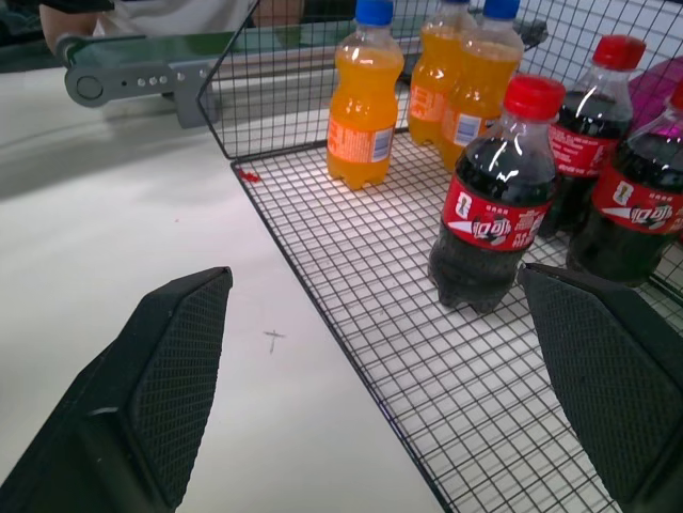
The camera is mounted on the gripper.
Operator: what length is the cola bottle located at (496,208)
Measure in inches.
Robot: 6 in
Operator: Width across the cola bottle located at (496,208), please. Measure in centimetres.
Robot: 6 cm
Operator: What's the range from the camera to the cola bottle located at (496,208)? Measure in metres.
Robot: 0.25 m
